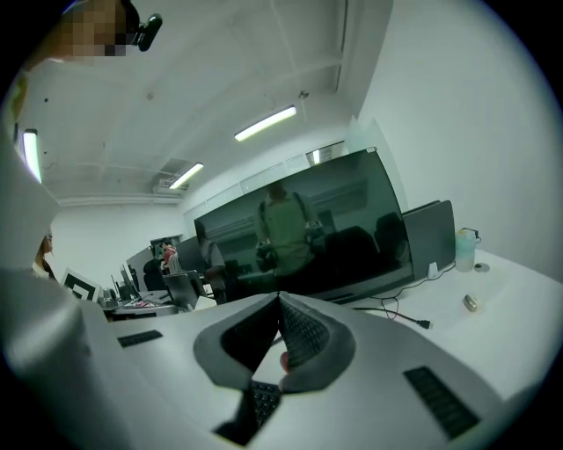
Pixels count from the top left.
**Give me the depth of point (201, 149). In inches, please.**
111.5 in

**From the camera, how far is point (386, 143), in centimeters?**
138.9 cm

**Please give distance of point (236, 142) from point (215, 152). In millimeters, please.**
637 mm

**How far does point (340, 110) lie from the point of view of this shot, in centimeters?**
214.2 cm

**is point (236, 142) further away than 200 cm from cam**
Yes

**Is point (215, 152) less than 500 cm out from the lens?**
Yes

